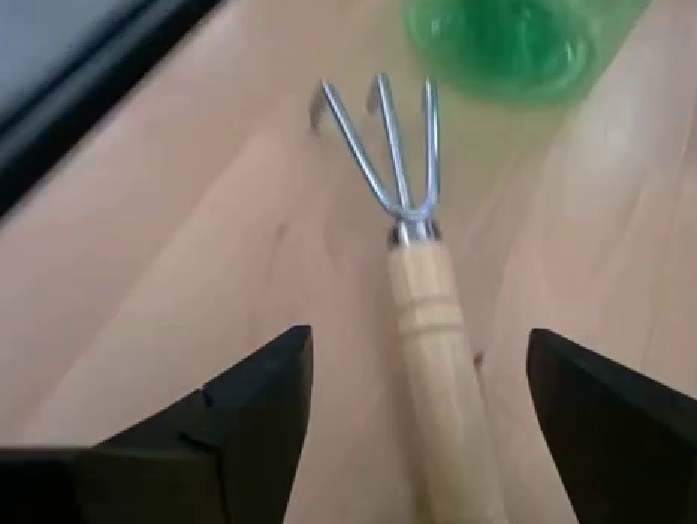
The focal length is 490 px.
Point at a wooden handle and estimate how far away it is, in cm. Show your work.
Position in the image: (437, 357)
Endpoints: (413, 400), (477, 386)
Apparent size = √((477 - 413)² + (400 - 386)²) = 66 px
True size ≈ 1.6 cm
Distance = focal length × true size / apparent size = 490 × 1.6 / 66 = 11.9 cm
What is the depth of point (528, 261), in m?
0.154
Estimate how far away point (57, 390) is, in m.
0.124
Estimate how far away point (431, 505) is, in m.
0.116
